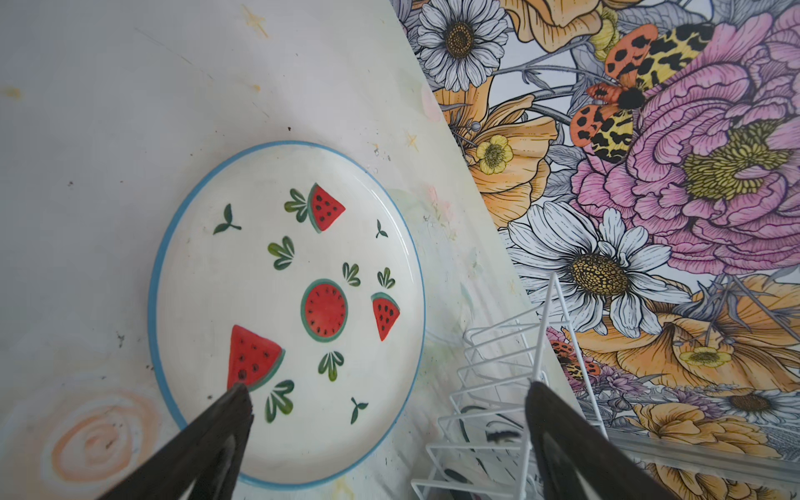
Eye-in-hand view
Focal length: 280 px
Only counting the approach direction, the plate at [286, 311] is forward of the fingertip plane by 0.082 m.
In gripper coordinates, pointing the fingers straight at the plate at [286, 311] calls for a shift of 0.065 m left and 0.032 m down.
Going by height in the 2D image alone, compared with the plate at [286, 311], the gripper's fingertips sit lower.
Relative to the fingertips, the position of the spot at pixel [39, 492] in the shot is lower.
